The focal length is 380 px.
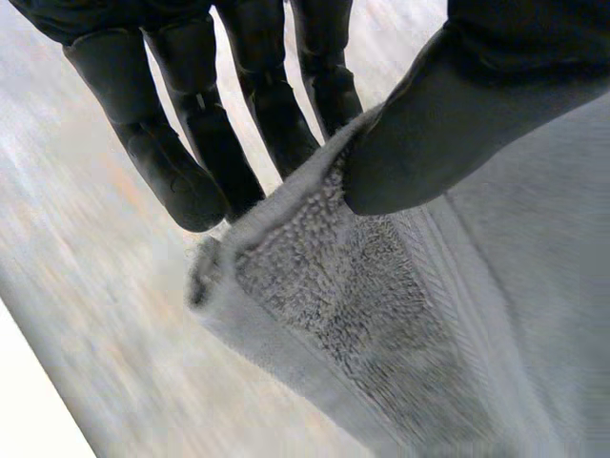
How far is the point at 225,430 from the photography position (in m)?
0.513
